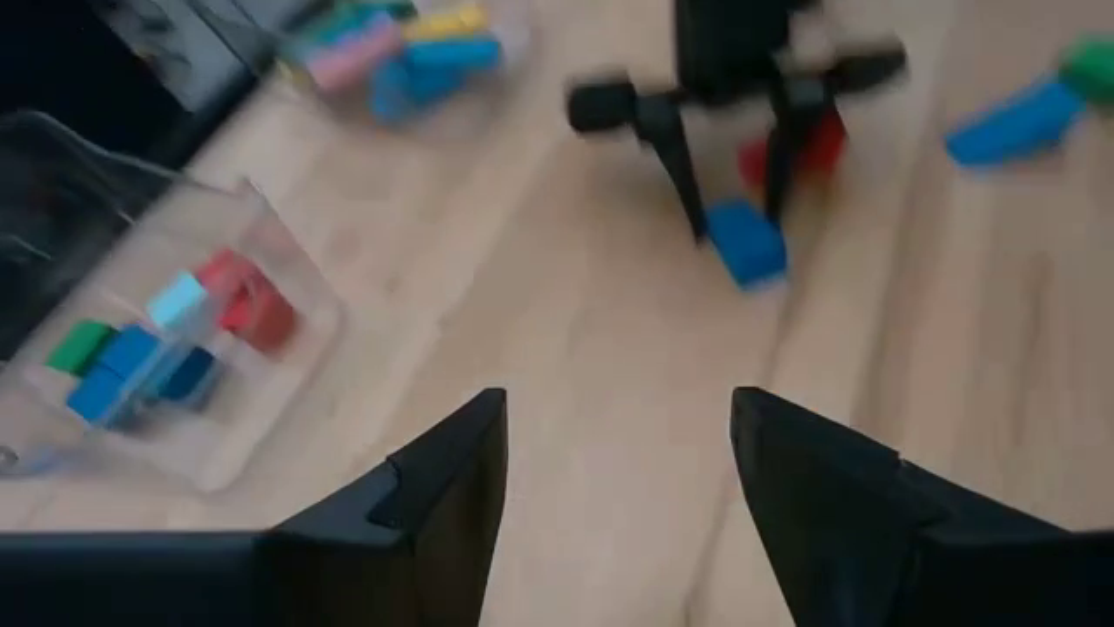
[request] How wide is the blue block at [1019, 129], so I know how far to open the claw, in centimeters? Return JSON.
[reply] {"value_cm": 3.6}
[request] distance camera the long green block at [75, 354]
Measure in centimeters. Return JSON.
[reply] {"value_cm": 37.0}
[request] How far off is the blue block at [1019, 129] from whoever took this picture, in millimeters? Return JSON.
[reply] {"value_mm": 345}
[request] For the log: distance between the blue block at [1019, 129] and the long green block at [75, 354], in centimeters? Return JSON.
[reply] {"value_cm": 62.2}
